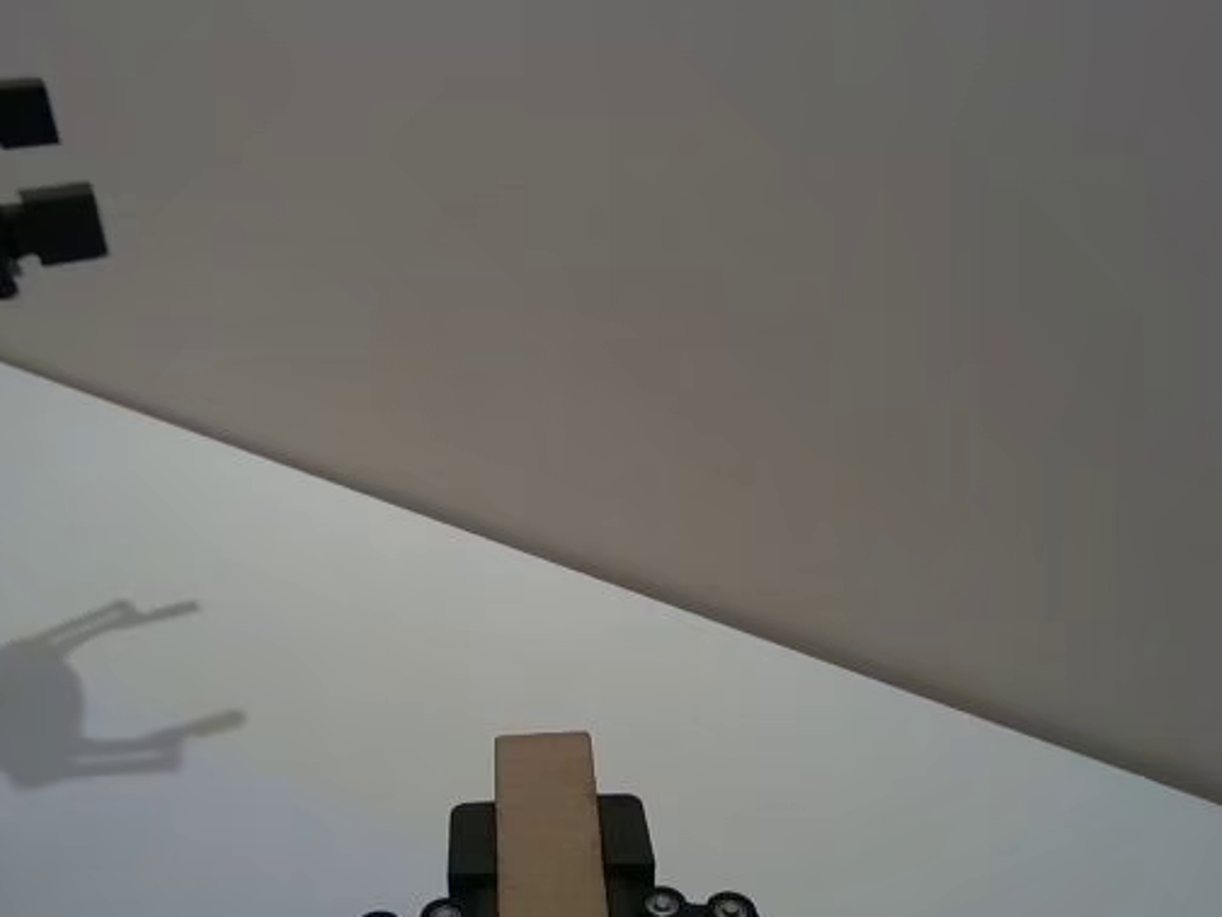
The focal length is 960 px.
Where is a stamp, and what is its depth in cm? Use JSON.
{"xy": [549, 876], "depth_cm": 15.0}
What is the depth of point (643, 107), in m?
0.382
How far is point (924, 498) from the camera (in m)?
0.388
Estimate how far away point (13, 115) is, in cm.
30.8
